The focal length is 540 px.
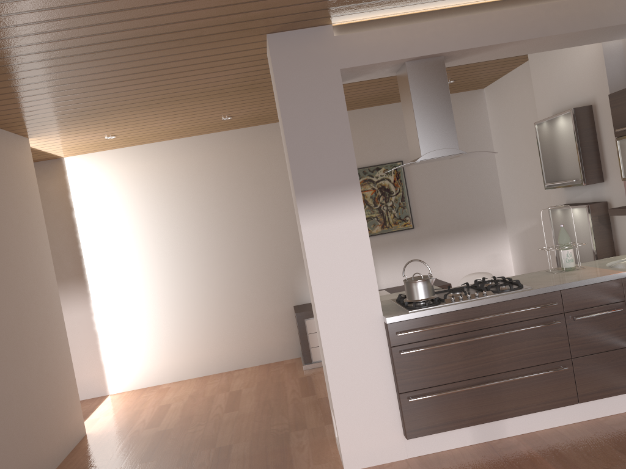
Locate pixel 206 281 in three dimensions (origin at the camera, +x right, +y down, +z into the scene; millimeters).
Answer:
(-1203, 537, 6149)

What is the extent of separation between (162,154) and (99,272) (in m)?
1.49

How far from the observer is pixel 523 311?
328cm

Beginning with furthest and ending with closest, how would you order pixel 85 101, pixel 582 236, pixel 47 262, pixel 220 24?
pixel 47 262
pixel 582 236
pixel 85 101
pixel 220 24

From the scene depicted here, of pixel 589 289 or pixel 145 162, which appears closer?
pixel 589 289

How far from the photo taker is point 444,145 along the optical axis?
3.41 meters

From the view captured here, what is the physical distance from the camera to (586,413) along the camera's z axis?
11.3 feet

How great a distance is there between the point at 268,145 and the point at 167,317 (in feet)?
7.40

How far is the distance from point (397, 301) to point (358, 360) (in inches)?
20.9

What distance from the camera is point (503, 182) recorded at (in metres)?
6.28

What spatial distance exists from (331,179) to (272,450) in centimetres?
199

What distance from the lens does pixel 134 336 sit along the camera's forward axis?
6.10 metres

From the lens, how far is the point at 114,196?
605 centimetres

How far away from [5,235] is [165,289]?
222 centimetres

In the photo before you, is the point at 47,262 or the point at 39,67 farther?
the point at 47,262

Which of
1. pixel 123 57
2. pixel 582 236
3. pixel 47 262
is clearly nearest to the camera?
pixel 123 57

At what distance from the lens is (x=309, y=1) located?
9.36 feet

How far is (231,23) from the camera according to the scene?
9.73ft

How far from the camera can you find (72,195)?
6018 millimetres

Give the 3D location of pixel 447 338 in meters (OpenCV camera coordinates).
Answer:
(0.82, 0.63, 3.28)

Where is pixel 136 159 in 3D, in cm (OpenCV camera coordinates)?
(-198, -84, 606)

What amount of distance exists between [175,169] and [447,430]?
4138mm

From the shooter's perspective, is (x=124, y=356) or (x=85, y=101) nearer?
(x=85, y=101)
